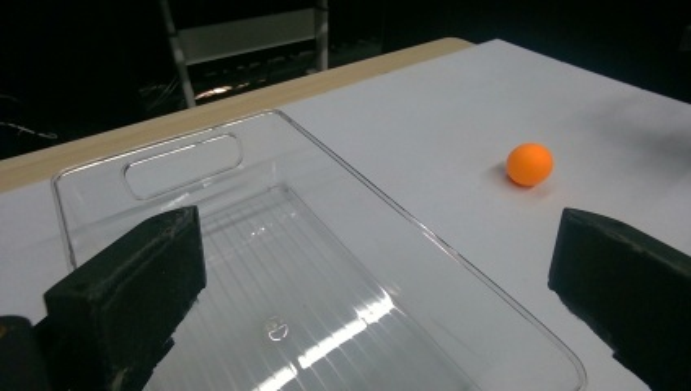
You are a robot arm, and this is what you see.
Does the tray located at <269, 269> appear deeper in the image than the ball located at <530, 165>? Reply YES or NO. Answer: NO.
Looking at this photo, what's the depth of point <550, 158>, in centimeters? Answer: Point <550, 158> sits about 32.1 cm away.
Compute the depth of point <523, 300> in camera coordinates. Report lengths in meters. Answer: Around 0.246 m.
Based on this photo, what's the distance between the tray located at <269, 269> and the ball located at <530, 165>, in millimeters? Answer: Roughly 245 mm.
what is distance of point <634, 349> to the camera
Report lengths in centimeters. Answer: 6.6 cm.
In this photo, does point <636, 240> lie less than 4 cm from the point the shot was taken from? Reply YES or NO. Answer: NO.
